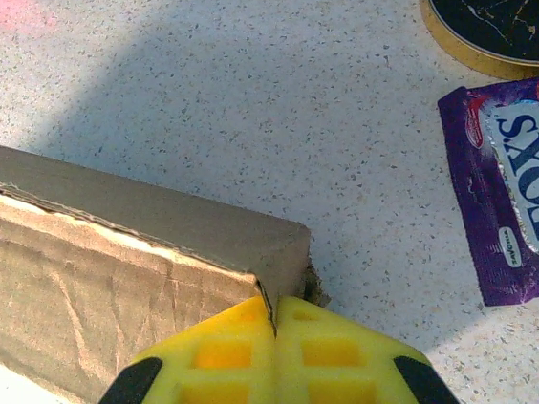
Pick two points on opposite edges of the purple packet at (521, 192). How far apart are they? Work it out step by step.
True span ≈ 13.0 cm
Edges: (506, 83), (537, 296)
Span in pixels = sqrt((537 - 506)^2 + (296 - 83)^2) = 215 px
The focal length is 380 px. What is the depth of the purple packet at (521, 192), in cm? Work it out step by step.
Depth = focal length * true span / span in pixels = 380 * 13.0 / 215 = 23.0 cm
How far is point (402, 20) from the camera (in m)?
0.287
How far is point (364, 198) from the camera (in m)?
0.260
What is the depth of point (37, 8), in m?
0.409
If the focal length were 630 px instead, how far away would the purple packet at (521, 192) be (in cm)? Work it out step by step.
Depth = focal length * true span / span in pixels = 630 * 13.0 / 215 = 38.1 cm
